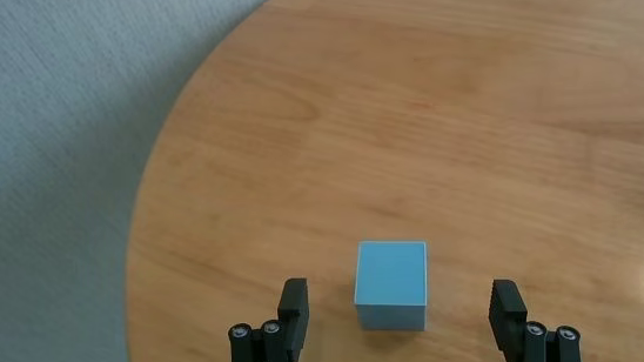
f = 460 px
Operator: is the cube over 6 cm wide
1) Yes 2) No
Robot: 2
